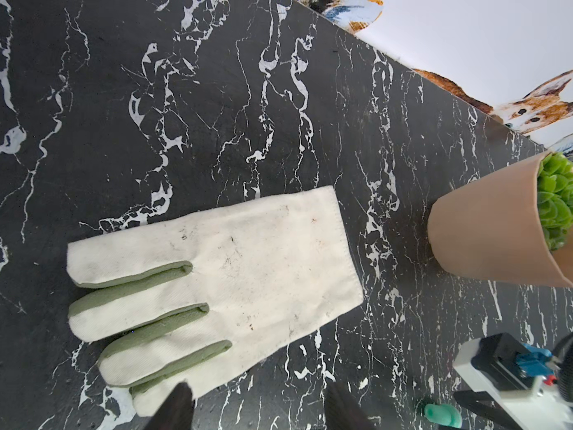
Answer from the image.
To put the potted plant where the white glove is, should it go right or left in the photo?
left
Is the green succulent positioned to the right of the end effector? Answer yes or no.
Yes.
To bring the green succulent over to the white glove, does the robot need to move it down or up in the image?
down
